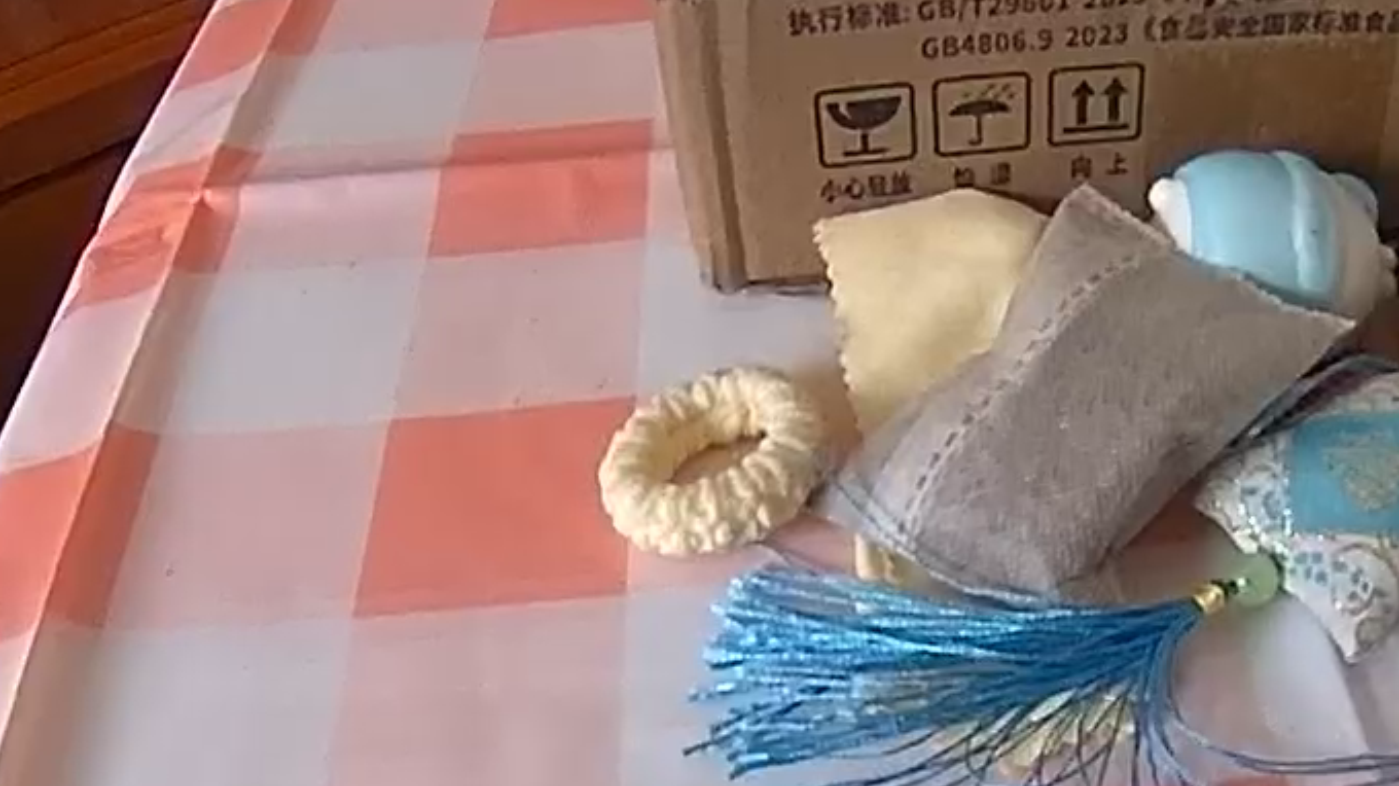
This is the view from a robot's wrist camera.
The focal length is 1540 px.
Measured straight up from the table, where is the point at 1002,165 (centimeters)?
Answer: 3.0
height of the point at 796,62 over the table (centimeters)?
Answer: 6.0
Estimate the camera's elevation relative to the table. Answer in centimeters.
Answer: 21.5
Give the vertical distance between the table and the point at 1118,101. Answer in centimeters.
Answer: 4.3
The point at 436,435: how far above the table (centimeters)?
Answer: 0.0
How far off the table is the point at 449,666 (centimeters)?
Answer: 0.0
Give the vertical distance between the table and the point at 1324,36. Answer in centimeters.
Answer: 5.6
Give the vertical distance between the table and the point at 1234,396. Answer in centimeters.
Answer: 3.0
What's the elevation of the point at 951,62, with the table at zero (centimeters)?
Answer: 5.6
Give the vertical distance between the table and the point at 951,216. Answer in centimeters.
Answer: 2.6
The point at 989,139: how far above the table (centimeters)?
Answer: 3.7
